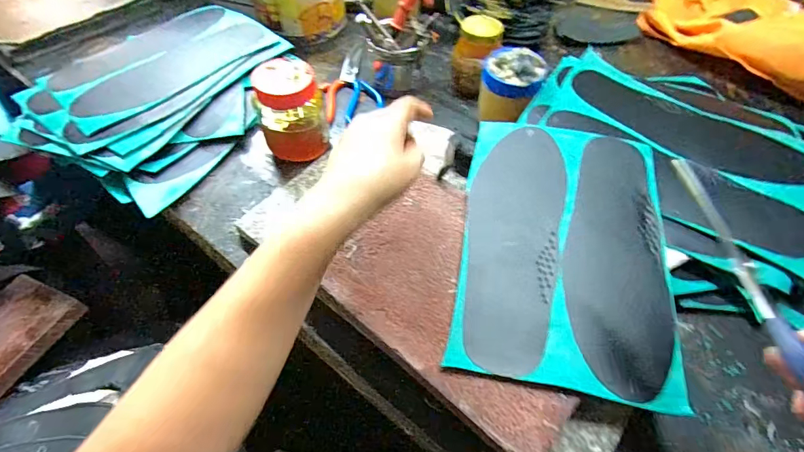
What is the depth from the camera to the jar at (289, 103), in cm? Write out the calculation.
Edge pixels: (277, 57), (304, 162)
Physical span across the line of sight ≈ 13.2 cm
Span in pixels = √((304 - 277)² + (162 - 57)²) = 108 px
Focal length ≈ 410 px
Distance = focal length · physical span / span in pixels = 410 · 13.2 / 108 = 50.1 cm
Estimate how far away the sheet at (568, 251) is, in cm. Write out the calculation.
Edge pixels: (566, 129), (566, 388)
Physical span across the line of sight ≈ 24.9 cm
Span in pixels = 388 - 129 = 259 px
Distance = focal length · physical span / span in pixels = 410 · 24.9 / 259 = 39.4 cm
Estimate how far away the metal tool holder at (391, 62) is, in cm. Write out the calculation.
Edge pixels: (407, 29), (407, 94)
Physical span across the line of sight ≈ 9.4 cm
Span in pixels = 94 - 29 = 65 px
Distance = focal length · physical span / span in pixels = 410 · 9.4 / 65 = 59.3 cm
